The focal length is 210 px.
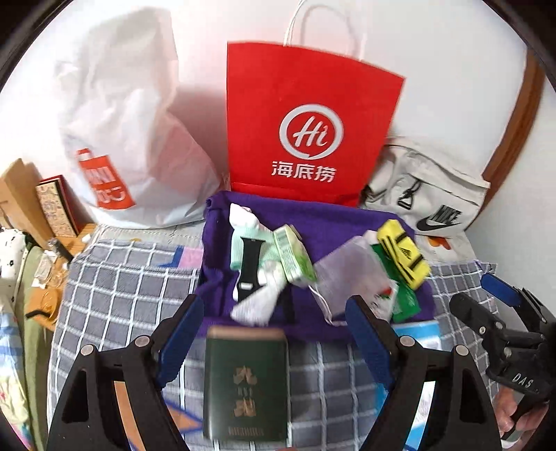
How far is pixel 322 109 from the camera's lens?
0.745 feet

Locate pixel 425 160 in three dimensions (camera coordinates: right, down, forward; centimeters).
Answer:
(26.4, -14.1, 28.5)

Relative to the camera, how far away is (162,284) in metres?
0.268

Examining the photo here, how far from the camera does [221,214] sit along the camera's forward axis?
317 mm

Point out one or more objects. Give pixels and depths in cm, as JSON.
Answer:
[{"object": "white plastic bag", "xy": [128, 138], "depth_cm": 16.7}, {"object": "yellow pouch", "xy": [403, 258], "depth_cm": 27.5}, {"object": "purple cloth", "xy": [312, 222], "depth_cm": 35.9}, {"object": "white Nike bag", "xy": [427, 197], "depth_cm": 32.0}, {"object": "red paper bag", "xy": [306, 121], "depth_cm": 24.2}, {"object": "dark green booklet", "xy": [246, 385], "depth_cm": 16.1}]

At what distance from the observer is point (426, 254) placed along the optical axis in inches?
14.27

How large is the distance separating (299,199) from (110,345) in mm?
372

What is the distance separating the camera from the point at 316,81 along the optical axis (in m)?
0.197

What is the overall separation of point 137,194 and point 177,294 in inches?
5.66

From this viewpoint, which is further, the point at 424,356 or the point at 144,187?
the point at 144,187

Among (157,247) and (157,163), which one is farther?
(157,247)

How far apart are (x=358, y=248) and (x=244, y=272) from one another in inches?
6.44

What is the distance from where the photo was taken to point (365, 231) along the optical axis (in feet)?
1.180

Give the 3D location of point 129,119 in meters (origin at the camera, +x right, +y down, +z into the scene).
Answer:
(-0.149, -0.125, 0.155)

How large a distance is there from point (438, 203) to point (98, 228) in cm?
65.3

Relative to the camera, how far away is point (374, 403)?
0.199 metres

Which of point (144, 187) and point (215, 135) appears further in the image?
point (215, 135)

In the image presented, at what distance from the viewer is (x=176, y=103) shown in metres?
0.298
